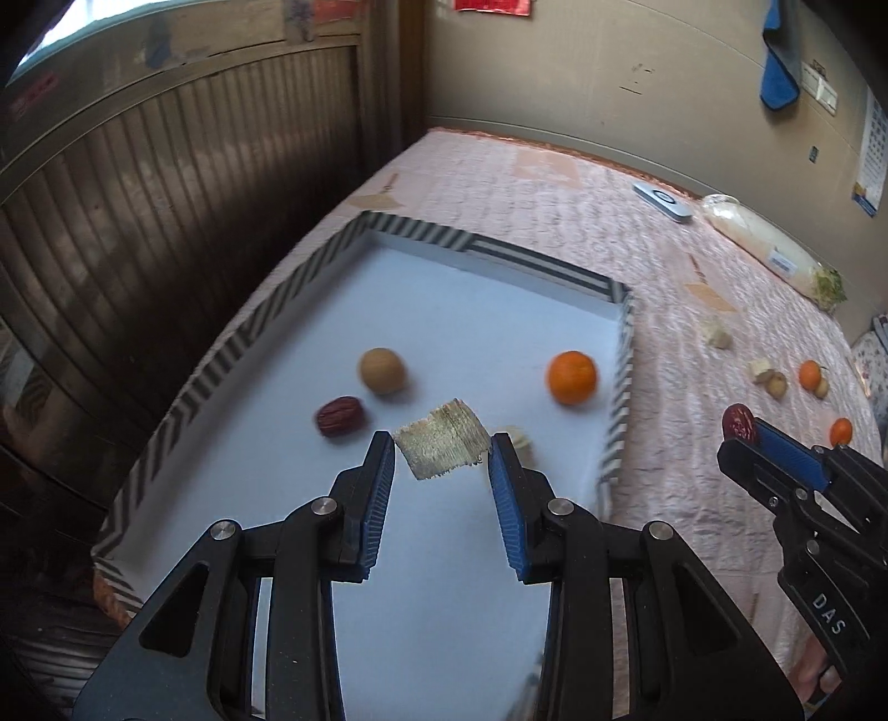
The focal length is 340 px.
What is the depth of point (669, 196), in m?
0.399
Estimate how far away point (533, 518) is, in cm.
7.5
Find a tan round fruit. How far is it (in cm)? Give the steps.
Position in the image: (381, 369)
Endpoints: (371, 349), (392, 392)
Apparent size = √((392 - 371)² + (392 - 349)²) = 48 px
Actual size ≈ 2.7 cm
Depth = focal length · actual size / apparent size = 340 · 2.7 / 48 = 19.1 cm
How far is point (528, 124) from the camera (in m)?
0.628
